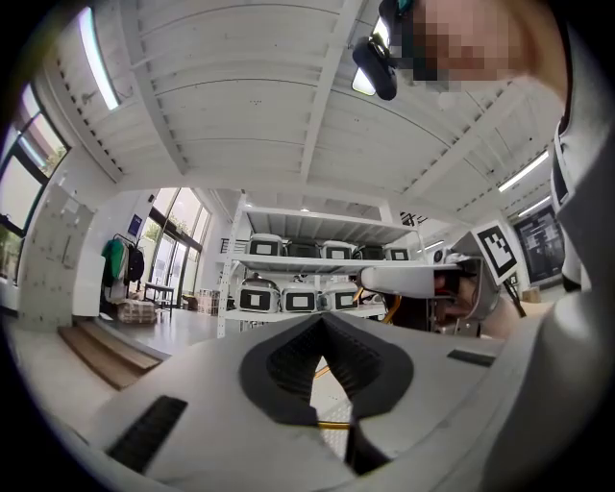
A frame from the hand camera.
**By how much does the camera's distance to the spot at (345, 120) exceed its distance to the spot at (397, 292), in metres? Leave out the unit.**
1.10

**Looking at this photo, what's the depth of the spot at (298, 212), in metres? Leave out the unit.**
1.22

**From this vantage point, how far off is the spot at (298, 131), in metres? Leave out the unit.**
1.36

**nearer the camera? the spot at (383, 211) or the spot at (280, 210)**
spot at (280, 210)

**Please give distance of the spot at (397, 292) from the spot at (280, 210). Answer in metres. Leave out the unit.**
1.16

